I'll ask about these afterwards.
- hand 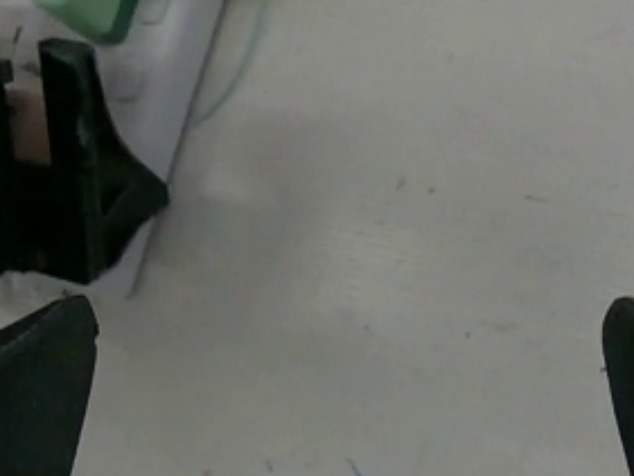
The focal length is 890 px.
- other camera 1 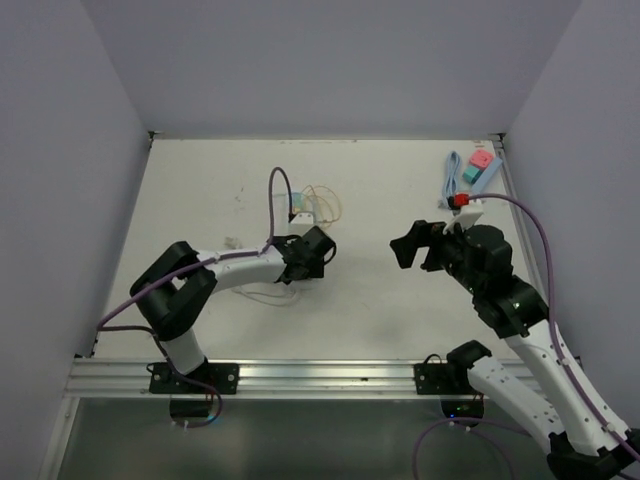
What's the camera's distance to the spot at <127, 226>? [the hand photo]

16 inches

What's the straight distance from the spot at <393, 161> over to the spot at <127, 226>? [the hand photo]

5 inches

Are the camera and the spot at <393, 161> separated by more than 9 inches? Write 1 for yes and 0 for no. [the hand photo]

1

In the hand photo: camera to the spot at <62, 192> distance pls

14 inches

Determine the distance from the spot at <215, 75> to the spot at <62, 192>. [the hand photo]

5 inches

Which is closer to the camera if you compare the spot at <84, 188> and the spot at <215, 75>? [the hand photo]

The spot at <84, 188>

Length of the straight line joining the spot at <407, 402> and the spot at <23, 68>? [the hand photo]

8 inches

